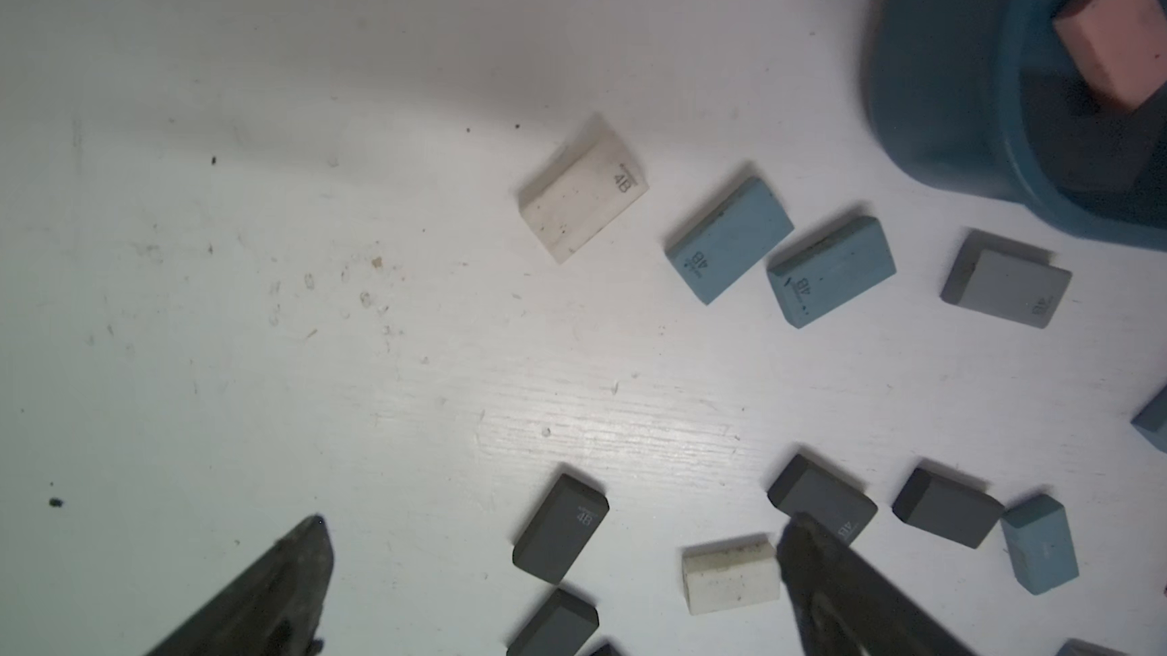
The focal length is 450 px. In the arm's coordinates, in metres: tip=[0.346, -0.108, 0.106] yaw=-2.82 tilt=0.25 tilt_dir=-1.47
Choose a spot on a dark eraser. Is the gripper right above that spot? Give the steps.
Dark eraser: at (573, 510)
Spot straight below the gripper: (546, 354)
Gap right in the picture ≈ 0.012 m
Gap up in the picture ≈ -0.066 m
Picture right, in the arm's axes = (cos(yaw), sin(yaw)) = (cos(-2.82), sin(-2.82)) = (-0.949, -0.316)
Picture up, in the arm's axes = (-sin(yaw), cos(yaw)) = (0.316, -0.949)
Move = gap right · picture right + gap up · picture up = 0.012 · (-0.949, -0.316) + (-0.066) · (0.316, -0.949) = (-0.032, 0.059) m
Target = tip + move = (0.346, -0.108) + (-0.032, 0.059) = (0.314, -0.049) m
Length of the move = √((-0.032)² + 0.059²) = 0.067 m
Lined up (within 0.02 m)? 0.067 ≥ 0.02, so no
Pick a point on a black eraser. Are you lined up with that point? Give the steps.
Black eraser: at (806, 490)
Spot straight below the gripper: (546, 354)
Gap right in the picture ≈ 0.117 m
Gap up in the picture ≈ -0.062 m
Picture right, in the arm's axes = (cos(yaw), sin(yaw)) = (cos(-2.82), sin(-2.82)) = (-0.949, -0.316)
Picture up, in the arm's axes = (-sin(yaw), cos(yaw)) = (0.316, -0.949)
Move = gap right · picture right + gap up · picture up = 0.117 · (-0.949, -0.316) + (-0.062) · (0.316, -0.949) = (-0.131, 0.022) m
Target = tip + move = (0.346, -0.108) + (-0.131, 0.022) = (0.215, -0.086) m
Length of the move = √((-0.131)² + 0.022²) = 0.133 m
Lined up (within 0.02 m)? 0.133 ≥ 0.02, so no
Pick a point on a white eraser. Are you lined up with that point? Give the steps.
White eraser: at (730, 577)
Spot straight below the gripper: (546, 354)
Gap right in the picture ≈ 0.086 m
Gap up in the picture ≈ -0.105 m
Picture right, in the arm's axes = (cos(yaw), sin(yaw)) = (cos(-2.82), sin(-2.82)) = (-0.949, -0.316)
Picture up, in the arm's axes = (-sin(yaw), cos(yaw)) = (0.316, -0.949)
Move = gap right · picture right + gap up · picture up = 0.086 · (-0.949, -0.316) + (-0.105) · (0.316, -0.949) = (-0.115, 0.072) m
Target = tip + move = (0.346, -0.108) + (-0.115, 0.072) = (0.231, -0.036) m
Length of the move = √((-0.115)² + 0.072²) = 0.136 m
Lined up (within 0.02 m)? 0.136 ≥ 0.02, so no
